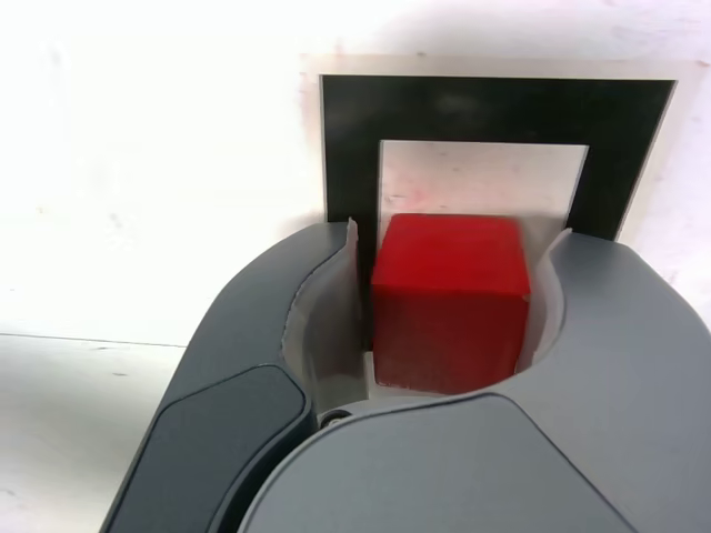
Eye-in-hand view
Query: Depth to the red cube at (447, 301), please. Use a full sentence.
Result: Seen from the camera, the red cube at (447, 301) lies at a depth of 10.9 cm.
Query: Work out how far the surface at (518, 233) is from the camera's viewpoint. Use a full sentence.
Result: The surface at (518, 233) is at a depth of 12.9 cm.
Query: How far is it from the surface at (518, 233) over to the red cube at (447, 301)? Use a full sentence.
Result: Between the surface at (518, 233) and the red cube at (447, 301), the distance is 3.7 cm.
Query: Are the camera and the surface at (59, 223) separated by more than 40 cm?
Result: no
Query: Say the depth of the surface at (240, 79). Use a full sentence.
Result: Seen from the camera, the surface at (240, 79) lies at a depth of 12.6 cm.
Query: Please report the distance between the lens and the surface at (423, 193). Use a full sentence.
Result: In this image, the depth of the surface at (423, 193) is roughly 14.1 cm.
Query: For this image, is the surface at (174, 94) less than 6 cm away from the camera?
Result: no
Query: Find the depth of the surface at (489, 170). Use a full sentence.
Result: From where the picture was taken, the surface at (489, 170) is about 13.5 cm away.
